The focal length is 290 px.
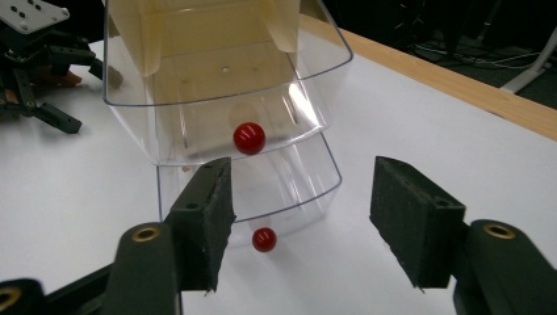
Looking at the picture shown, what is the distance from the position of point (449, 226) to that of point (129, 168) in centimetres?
29.0

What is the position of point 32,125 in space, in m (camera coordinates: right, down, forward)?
(-0.296, -0.038, 0.341)

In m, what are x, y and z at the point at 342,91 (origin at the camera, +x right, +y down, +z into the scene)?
(0.083, -0.085, 0.369)

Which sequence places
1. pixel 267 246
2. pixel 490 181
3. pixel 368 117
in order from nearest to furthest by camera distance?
pixel 267 246 < pixel 490 181 < pixel 368 117

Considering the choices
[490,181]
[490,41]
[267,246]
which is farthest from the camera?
[490,41]

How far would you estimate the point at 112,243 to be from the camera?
0.23m

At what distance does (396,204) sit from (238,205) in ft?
0.60

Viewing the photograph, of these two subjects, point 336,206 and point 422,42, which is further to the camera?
point 422,42

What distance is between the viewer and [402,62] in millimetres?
441

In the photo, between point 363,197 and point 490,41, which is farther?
point 490,41

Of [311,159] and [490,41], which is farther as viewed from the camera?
[490,41]

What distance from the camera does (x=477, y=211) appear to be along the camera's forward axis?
0.786ft

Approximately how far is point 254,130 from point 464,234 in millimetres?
128

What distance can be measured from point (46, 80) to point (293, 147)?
1.160 ft

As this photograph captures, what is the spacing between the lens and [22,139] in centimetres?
32.3

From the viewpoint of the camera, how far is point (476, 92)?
377 millimetres

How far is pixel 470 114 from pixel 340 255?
241mm

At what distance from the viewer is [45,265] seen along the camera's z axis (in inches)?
8.63

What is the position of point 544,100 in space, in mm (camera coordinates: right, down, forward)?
(1247, -266, 1329)

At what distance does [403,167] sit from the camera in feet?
0.29

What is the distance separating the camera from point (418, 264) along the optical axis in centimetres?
7.3

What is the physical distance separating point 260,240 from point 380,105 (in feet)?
0.78

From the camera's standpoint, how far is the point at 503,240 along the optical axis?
0.06m
